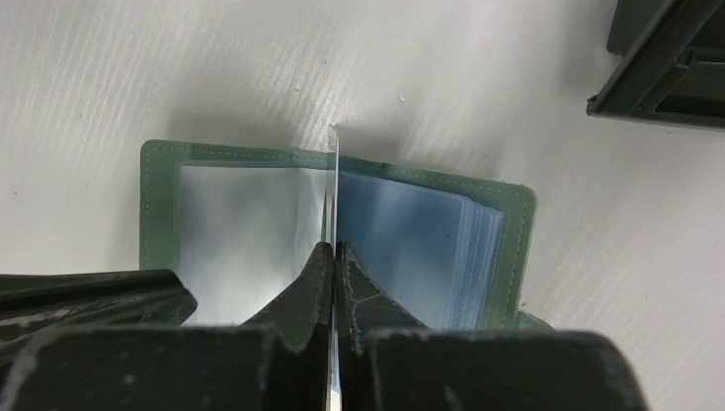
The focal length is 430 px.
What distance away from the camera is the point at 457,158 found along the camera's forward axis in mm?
175

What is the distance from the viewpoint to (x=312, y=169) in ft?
0.593

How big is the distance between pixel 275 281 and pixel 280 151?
0.196 feet

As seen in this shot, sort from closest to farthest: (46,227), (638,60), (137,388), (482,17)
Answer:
(137,388)
(638,60)
(482,17)
(46,227)

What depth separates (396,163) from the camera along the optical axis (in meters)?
0.178

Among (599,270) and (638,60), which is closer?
(638,60)

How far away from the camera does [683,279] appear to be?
175 mm

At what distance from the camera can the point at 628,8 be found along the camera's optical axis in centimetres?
14.7

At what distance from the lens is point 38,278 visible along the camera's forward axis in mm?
116

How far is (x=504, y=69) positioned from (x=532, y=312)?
0.100 meters

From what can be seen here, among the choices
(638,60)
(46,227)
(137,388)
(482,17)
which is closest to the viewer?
(137,388)

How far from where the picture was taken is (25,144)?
0.635ft

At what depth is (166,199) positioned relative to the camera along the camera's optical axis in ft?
0.623

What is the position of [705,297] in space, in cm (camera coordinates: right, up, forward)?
(13.5, -3.6, 17.6)

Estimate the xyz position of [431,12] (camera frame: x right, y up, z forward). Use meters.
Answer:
(0.026, 0.075, 0.166)

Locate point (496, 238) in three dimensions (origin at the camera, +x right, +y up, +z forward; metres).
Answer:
(0.053, -0.013, 0.174)

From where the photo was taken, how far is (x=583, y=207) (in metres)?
0.174

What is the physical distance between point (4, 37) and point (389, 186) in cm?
18.8

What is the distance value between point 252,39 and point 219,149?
4.9 cm

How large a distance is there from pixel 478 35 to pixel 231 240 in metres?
0.135

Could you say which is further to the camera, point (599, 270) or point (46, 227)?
point (46, 227)

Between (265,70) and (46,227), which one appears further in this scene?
(46,227)

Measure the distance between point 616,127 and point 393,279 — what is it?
0.343 feet
